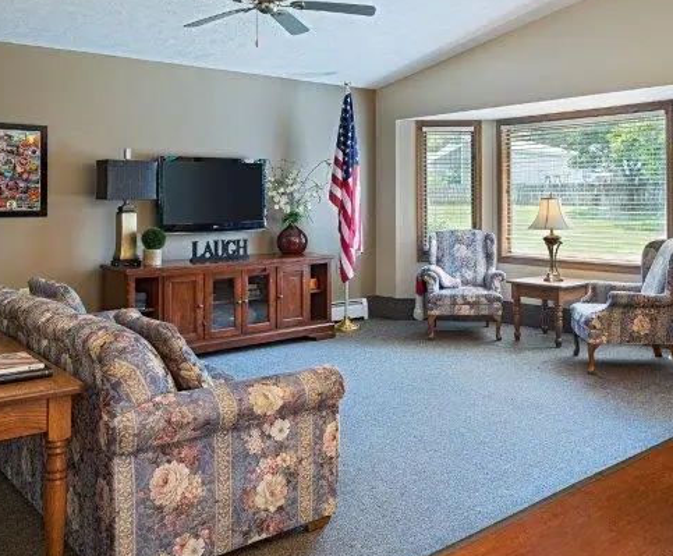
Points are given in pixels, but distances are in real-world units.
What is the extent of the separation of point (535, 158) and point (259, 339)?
337 centimetres

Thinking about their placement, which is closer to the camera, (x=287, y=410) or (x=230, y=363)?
(x=287, y=410)

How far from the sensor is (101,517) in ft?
8.22

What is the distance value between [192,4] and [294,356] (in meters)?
2.83

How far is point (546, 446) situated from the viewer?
386 cm

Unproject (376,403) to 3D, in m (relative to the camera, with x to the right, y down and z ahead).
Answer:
(0.26, 0.79, 4.76)

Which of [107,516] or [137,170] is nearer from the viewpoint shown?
[107,516]

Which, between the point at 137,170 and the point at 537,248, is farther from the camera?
the point at 537,248

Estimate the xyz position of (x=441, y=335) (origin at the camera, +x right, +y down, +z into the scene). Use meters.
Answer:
(0.99, 0.54, 7.02)

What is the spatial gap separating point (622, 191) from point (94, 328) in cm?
563

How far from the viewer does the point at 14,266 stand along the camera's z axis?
233 inches

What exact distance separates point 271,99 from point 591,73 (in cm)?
295

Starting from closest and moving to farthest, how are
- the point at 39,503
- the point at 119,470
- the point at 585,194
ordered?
the point at 119,470 < the point at 39,503 < the point at 585,194

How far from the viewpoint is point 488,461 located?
144 inches

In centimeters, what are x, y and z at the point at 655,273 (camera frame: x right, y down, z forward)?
(249, -3, 570)

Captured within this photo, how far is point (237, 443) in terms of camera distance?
2.66 meters

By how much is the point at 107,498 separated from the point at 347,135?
17.4 feet

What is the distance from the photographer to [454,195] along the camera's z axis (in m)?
7.97

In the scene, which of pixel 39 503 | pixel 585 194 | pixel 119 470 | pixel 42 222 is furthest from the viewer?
pixel 585 194

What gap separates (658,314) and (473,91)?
113 inches

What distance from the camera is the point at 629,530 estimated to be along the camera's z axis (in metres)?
2.86

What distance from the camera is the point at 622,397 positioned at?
4.78 m

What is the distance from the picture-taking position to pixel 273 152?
7263 mm
